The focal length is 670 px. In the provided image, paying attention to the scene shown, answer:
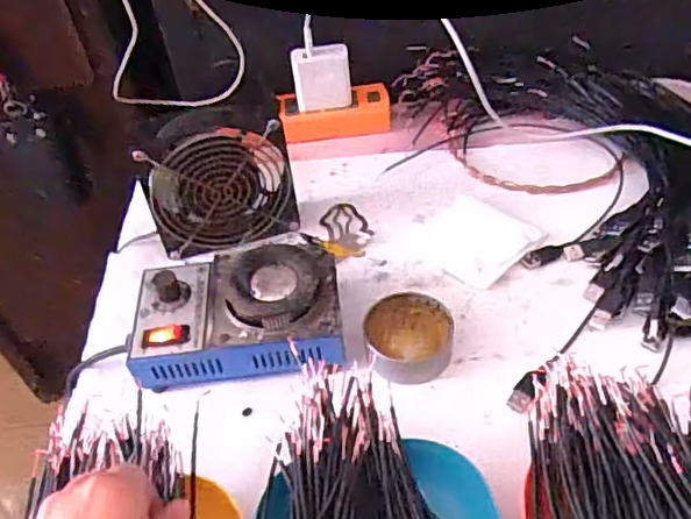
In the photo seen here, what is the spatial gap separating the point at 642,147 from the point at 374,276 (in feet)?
0.902

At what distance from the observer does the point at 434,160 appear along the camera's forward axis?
2.104ft

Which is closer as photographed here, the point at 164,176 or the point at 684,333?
the point at 684,333

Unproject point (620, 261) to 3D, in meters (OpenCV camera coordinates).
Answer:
(0.211, 0.001, 0.512)

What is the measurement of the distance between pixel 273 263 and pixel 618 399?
246 millimetres

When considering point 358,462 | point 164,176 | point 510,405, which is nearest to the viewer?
point 358,462

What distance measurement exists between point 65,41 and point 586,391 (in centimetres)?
57.9

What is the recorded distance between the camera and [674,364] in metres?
0.456

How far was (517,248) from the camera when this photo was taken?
54.3 centimetres

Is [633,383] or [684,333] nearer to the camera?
[633,383]

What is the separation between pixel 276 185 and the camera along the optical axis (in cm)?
56.4

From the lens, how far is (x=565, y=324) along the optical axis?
0.492 metres

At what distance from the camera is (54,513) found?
0.991 ft

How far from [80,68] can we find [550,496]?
593 millimetres

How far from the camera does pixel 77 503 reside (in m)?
0.300

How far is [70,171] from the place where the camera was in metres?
0.739

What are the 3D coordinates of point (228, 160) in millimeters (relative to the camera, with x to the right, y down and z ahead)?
(-95, -81, 543)

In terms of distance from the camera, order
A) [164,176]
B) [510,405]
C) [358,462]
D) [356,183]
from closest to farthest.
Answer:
[358,462], [510,405], [164,176], [356,183]

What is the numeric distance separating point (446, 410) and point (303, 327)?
0.113 m

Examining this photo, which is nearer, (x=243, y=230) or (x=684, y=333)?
(x=684, y=333)

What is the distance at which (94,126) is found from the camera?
0.717 meters

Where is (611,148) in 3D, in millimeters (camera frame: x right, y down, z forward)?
(247, -103, 619)

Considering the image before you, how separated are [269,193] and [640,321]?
306 millimetres
